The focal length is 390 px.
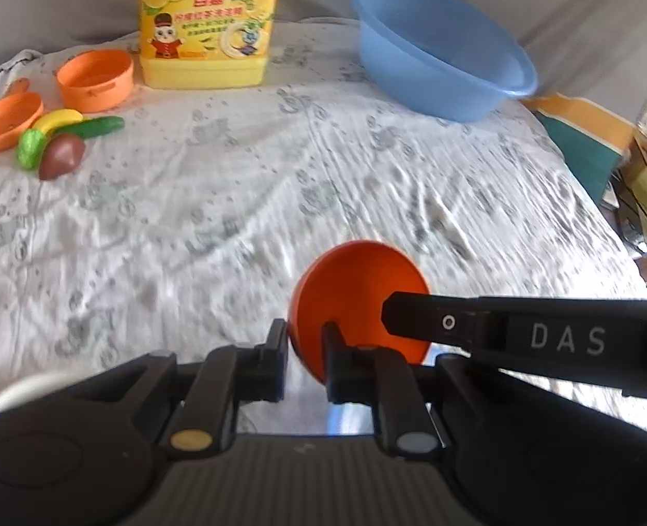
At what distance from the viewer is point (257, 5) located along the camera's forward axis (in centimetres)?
32.6

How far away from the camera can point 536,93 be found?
593mm

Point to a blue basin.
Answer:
(442, 52)

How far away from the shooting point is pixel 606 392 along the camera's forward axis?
28.5cm

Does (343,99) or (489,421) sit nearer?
(489,421)

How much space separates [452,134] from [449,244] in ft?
0.58

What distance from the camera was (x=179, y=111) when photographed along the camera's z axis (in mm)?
358

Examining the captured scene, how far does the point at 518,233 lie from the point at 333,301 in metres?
0.30

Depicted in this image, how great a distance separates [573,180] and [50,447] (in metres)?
0.62

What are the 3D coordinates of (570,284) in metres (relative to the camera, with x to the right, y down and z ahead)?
(0.262, 0.027, 0.346)

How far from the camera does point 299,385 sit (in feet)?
0.80

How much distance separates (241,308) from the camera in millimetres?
264

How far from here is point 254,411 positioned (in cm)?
22.7

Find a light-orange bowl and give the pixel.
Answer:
[95,79]

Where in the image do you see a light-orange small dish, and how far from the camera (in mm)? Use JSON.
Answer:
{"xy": [6, 119], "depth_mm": 300}

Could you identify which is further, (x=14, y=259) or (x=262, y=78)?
(x=262, y=78)

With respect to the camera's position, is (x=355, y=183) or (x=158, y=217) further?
(x=355, y=183)

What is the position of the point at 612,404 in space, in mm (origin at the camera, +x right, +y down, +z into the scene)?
(282, 143, 278)

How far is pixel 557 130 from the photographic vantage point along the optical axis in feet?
1.84

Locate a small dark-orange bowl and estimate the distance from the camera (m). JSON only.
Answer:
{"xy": [351, 288], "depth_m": 0.162}

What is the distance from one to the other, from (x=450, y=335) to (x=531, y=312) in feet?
0.11
